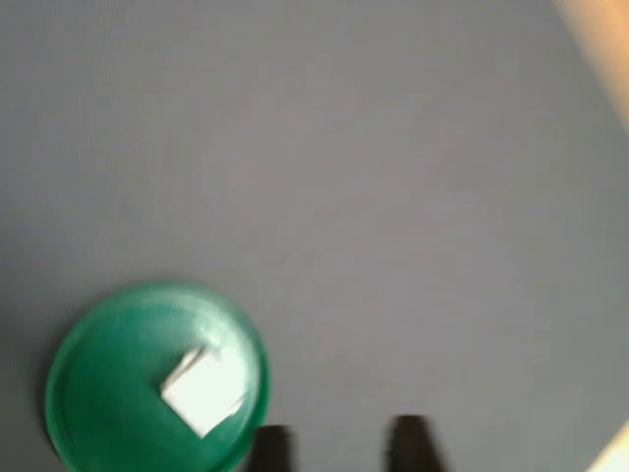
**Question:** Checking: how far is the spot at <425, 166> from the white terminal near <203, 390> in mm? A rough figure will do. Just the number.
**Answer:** 144

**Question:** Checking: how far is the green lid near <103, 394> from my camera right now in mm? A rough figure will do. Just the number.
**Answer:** 244

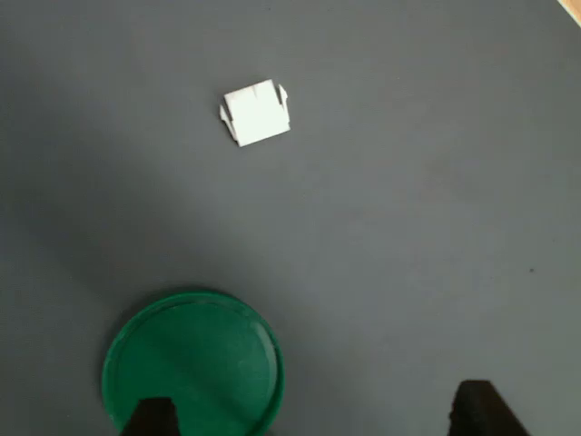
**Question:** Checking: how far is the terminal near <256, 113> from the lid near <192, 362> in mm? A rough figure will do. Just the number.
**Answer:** 126

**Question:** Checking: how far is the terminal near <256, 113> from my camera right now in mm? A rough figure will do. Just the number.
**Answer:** 256

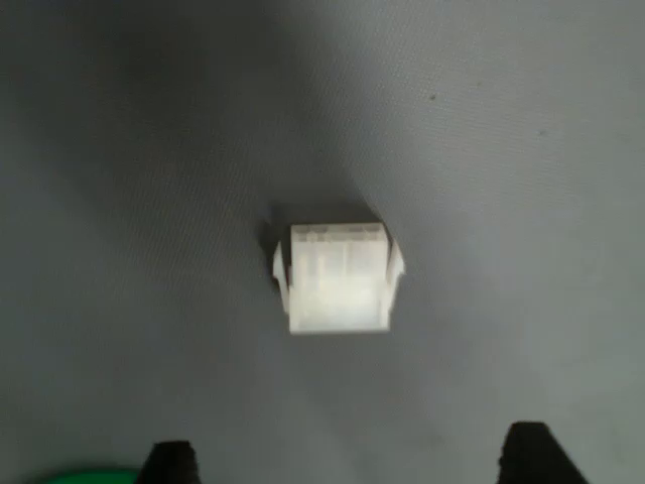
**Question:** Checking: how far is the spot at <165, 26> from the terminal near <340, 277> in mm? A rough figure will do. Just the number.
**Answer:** 69

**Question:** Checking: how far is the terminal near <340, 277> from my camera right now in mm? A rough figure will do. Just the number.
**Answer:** 151

